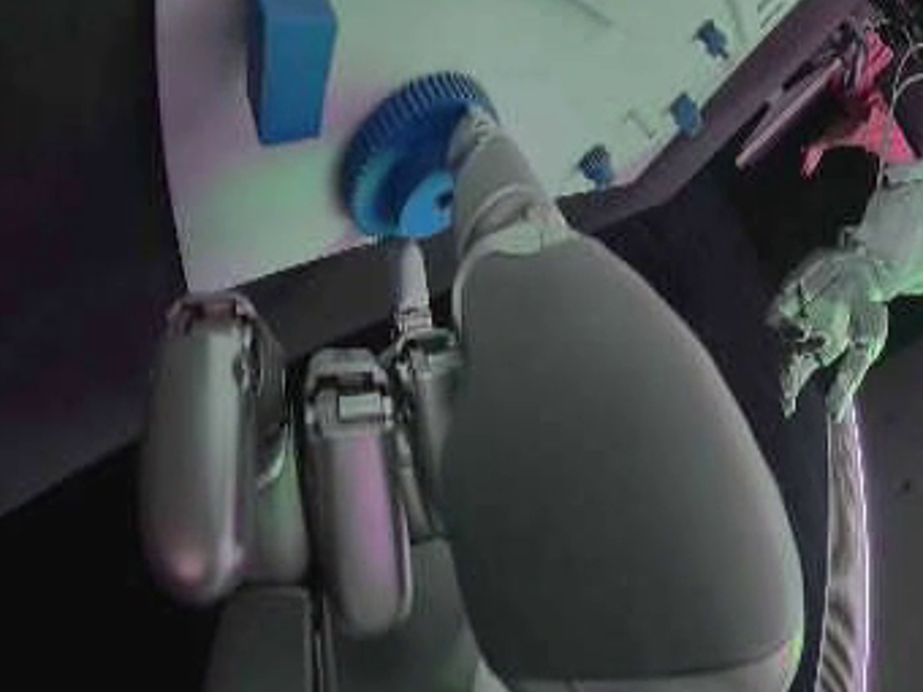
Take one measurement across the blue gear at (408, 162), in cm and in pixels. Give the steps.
Physical size ≈ 5.3 cm
Opposite edges: (377, 234), (446, 75)
Size in pixels = √((446 - 377)² + (234 - 75)²) = 173 px
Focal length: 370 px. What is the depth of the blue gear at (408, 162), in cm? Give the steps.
Depth = focal length × physical size / size in pixels = 370 × 5.3 / 173 = 11.3 cm
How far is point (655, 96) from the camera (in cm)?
22.4
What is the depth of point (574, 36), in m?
0.13
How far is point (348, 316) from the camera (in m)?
0.22
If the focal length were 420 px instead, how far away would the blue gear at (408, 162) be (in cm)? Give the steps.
Depth = focal length × physical size / size in pixels = 420 × 5.3 / 173 = 12.9 cm
